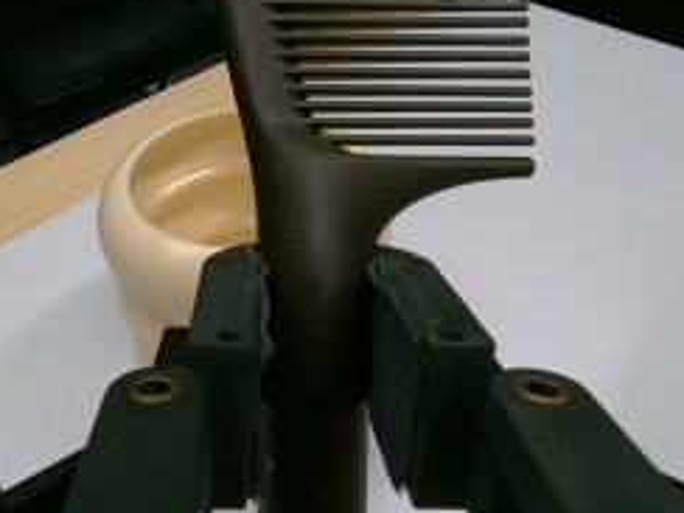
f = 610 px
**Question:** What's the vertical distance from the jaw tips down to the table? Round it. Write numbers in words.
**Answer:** Fourteen centimetres.

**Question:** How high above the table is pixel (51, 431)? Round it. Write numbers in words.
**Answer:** Zero centimetres.

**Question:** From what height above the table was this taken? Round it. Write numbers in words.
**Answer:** Twenty-two centimetres.

